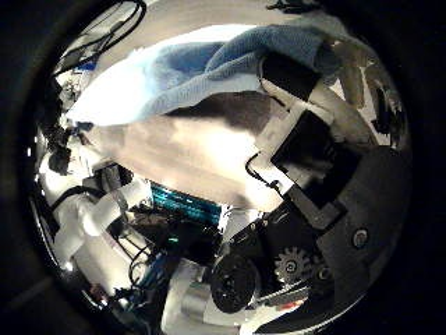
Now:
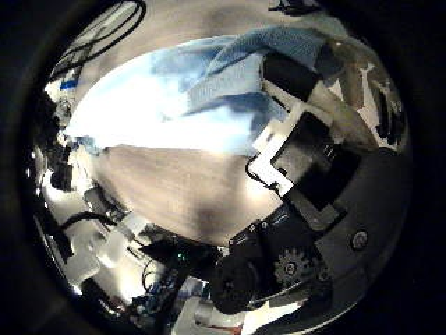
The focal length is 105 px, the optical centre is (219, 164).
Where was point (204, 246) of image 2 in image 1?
[203, 226]
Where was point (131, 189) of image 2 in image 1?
[139, 138]
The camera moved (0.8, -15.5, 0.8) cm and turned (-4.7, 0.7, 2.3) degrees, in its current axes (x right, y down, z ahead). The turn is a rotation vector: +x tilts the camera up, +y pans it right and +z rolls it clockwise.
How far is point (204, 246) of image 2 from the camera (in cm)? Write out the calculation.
Same point in image 1: (203, 226)
Lens distortion: too large to triangulate
Depth ≈ 41.6 cm
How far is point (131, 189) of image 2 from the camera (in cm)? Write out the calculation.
Same point in image 1: (139, 138)
Lens distortion: too large to triangulate
Depth ≈ 23.5 cm
